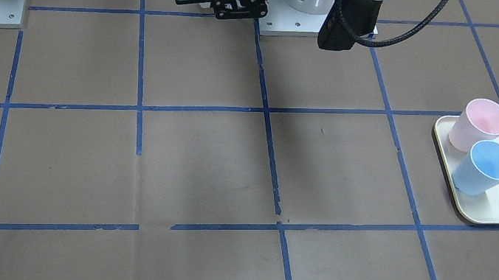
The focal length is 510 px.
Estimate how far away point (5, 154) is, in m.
0.910
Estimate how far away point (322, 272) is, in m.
0.829
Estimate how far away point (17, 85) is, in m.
0.983
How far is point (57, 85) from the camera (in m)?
0.987
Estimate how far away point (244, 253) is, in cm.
83.7
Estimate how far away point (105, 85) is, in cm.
99.3
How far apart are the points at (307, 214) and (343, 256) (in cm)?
8.9
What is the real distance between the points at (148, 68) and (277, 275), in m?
0.466
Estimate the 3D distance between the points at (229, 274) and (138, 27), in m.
0.542
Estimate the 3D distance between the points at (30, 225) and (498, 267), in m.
0.772
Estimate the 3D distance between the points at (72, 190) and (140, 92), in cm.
23.6
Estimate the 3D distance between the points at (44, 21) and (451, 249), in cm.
87.6
